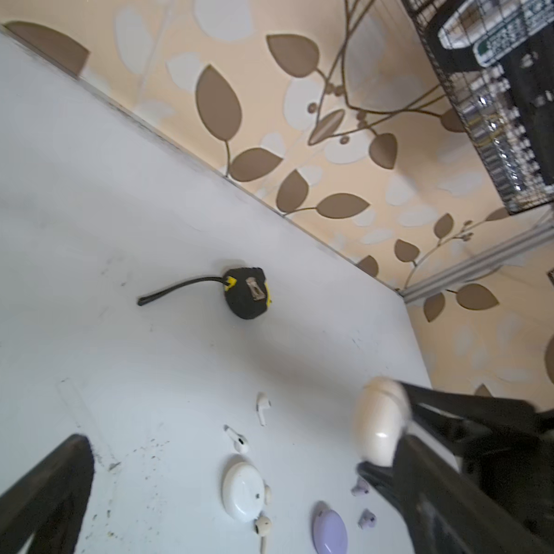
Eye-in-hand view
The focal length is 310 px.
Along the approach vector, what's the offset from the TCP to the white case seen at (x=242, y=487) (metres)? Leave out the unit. 0.132
